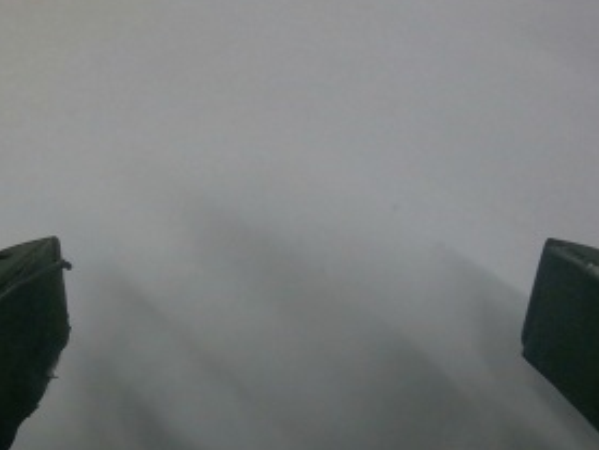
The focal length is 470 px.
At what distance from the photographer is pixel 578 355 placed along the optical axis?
0.268 ft

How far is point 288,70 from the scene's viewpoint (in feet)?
0.577

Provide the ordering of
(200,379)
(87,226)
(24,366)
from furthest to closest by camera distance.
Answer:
(87,226), (200,379), (24,366)

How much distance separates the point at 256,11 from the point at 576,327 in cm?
16.7

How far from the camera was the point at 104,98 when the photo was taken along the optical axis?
0.161m

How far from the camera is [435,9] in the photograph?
0.203 m

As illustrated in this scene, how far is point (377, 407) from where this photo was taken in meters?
0.112

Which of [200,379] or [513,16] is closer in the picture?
[200,379]

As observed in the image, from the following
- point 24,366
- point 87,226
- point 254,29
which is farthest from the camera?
point 254,29

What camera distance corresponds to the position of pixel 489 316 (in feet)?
0.418

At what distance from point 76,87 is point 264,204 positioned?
0.086 m

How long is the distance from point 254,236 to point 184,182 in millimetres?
29

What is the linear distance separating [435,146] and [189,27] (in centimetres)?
10.7

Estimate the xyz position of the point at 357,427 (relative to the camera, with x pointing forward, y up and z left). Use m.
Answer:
(0.109, -0.046, -0.013)

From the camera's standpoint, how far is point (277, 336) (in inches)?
4.68

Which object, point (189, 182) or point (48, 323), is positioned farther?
point (189, 182)

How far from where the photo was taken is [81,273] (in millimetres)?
123

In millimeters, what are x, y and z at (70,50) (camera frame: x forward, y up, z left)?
(174, 68, 89)

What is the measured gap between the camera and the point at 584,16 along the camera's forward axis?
0.679 feet

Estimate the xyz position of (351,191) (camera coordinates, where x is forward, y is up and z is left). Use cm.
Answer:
(14.7, 1.0, -1.5)

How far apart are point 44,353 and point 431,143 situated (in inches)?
5.13

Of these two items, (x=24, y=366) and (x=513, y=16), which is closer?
(x=24, y=366)

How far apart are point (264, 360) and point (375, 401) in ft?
0.090
